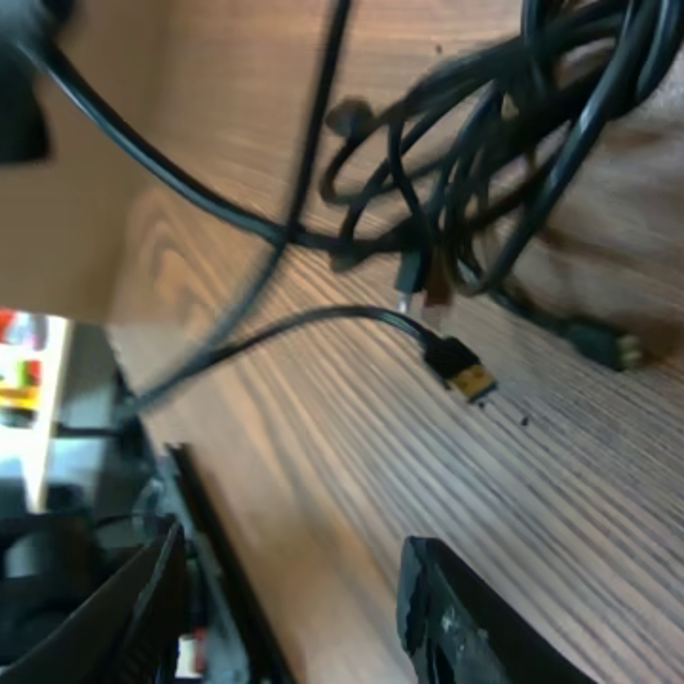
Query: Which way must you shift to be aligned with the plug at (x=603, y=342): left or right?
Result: right
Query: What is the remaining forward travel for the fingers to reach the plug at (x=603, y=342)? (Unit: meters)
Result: The plug at (x=603, y=342): 0.114 m.
